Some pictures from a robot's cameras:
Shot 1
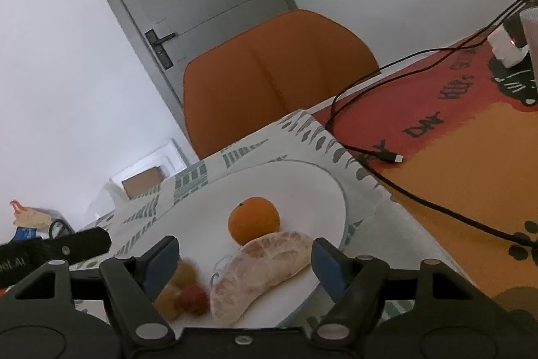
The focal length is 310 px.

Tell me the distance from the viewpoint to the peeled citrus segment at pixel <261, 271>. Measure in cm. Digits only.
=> 20.7
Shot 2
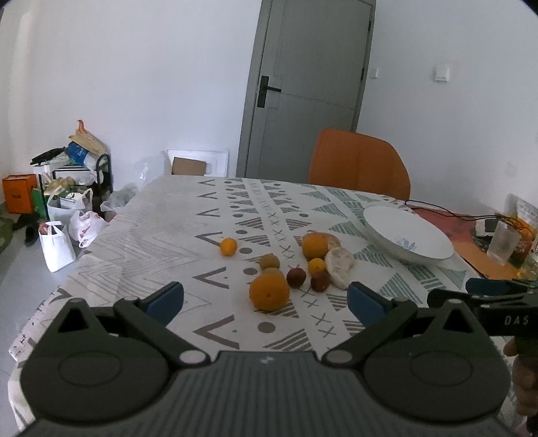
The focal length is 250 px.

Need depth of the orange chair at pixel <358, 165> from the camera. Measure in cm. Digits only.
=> 97.0
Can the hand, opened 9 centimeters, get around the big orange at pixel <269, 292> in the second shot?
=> Yes.
